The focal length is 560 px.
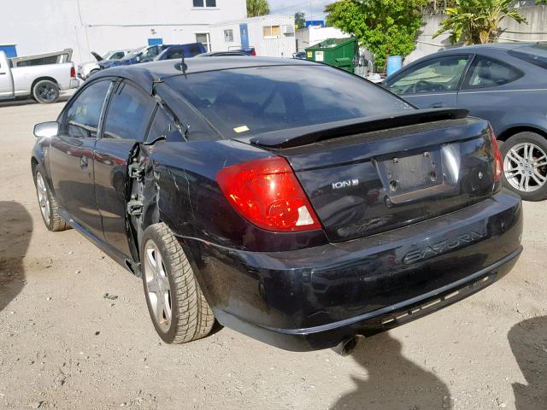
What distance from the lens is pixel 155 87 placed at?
3.25 m

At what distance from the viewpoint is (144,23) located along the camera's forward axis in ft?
108

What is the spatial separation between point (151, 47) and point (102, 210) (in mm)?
22160

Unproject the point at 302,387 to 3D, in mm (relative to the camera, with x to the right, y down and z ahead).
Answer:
(141, 898, 2736)

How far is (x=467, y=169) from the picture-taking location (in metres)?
2.78

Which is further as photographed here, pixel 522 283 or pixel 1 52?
pixel 1 52

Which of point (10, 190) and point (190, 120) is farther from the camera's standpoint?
point (10, 190)

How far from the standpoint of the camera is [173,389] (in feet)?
9.16

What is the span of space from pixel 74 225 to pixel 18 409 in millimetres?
2016

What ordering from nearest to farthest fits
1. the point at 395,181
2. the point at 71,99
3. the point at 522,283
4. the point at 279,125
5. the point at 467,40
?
the point at 395,181 < the point at 279,125 < the point at 522,283 < the point at 71,99 < the point at 467,40

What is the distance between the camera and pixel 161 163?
115 inches

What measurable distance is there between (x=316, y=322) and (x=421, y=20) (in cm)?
2027

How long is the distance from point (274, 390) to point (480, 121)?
1794 mm

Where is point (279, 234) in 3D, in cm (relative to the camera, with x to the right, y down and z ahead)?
(3, 13, 236)

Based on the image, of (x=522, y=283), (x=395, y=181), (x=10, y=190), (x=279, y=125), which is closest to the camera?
(x=395, y=181)

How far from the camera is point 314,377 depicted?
281cm

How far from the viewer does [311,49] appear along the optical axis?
61.7 ft

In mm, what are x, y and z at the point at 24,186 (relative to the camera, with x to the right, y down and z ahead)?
(-3312, -244, 7395)

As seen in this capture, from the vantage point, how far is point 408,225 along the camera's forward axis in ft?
8.49

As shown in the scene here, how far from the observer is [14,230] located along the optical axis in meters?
5.58

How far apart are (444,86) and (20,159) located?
22.9ft

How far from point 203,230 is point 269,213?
383mm

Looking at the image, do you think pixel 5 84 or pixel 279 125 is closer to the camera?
pixel 279 125
